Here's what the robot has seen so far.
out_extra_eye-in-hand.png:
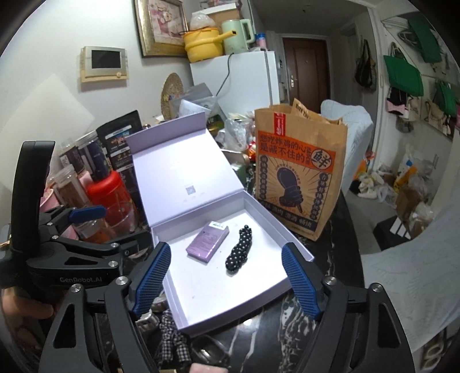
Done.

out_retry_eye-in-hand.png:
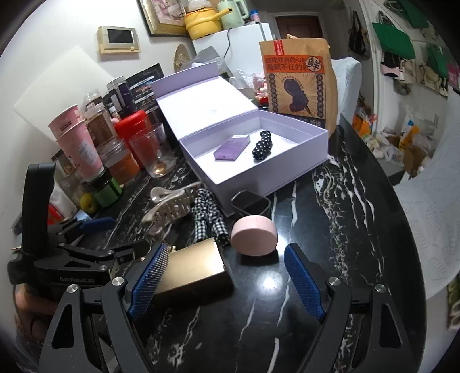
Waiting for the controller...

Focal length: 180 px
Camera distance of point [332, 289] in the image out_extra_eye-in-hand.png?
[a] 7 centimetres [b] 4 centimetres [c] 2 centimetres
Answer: [a]
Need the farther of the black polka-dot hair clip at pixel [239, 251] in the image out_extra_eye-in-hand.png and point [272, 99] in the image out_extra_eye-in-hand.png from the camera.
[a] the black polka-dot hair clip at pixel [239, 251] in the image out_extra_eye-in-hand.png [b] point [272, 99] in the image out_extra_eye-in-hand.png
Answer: [b]
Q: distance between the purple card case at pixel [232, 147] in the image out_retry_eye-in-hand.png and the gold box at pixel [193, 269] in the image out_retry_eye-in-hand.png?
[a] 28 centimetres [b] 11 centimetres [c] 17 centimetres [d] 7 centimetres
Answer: [a]
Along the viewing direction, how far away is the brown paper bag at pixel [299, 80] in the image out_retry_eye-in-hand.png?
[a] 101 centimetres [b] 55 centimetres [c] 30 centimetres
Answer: [c]
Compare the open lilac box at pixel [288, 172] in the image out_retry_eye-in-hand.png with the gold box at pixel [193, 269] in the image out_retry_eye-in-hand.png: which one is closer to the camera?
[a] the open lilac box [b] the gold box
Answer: [b]
